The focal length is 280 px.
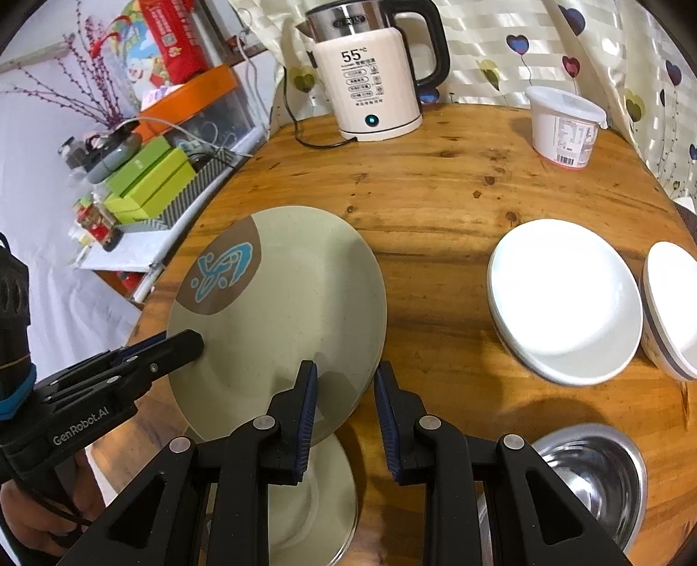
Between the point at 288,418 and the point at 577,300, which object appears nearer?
the point at 288,418

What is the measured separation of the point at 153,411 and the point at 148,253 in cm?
32.5

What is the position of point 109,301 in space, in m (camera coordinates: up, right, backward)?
(-0.058, -0.957, -0.810)

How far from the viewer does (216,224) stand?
0.377 meters

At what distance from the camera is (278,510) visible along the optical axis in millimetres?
141

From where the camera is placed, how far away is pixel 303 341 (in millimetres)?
140

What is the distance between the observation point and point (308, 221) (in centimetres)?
15.9

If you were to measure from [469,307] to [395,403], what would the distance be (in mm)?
138

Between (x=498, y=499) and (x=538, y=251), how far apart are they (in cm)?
14.8

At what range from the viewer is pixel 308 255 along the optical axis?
6.21 inches

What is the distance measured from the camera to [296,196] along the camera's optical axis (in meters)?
0.352

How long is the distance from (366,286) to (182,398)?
0.128 m

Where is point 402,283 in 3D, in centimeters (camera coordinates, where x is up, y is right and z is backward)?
(0.0, 4.4, -22.9)

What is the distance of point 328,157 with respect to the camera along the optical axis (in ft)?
1.301

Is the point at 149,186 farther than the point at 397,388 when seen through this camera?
Yes

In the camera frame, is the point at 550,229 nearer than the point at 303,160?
Yes

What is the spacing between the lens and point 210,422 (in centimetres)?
12.8

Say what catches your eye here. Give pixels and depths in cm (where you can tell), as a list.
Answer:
- white electric kettle [375,84]: 32.2 cm
- white lidded tub [565,125]
- white plate [565,297]: 14.0 cm
- steel bowl [592,479]
